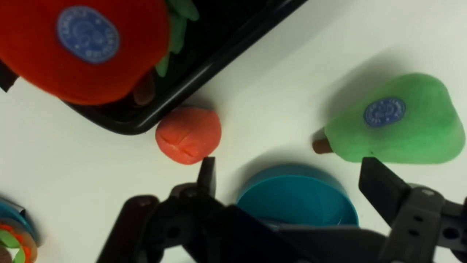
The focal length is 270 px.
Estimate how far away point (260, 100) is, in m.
0.227
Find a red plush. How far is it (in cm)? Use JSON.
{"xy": [188, 132], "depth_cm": 20.0}
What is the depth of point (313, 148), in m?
0.233
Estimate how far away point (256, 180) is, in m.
0.243
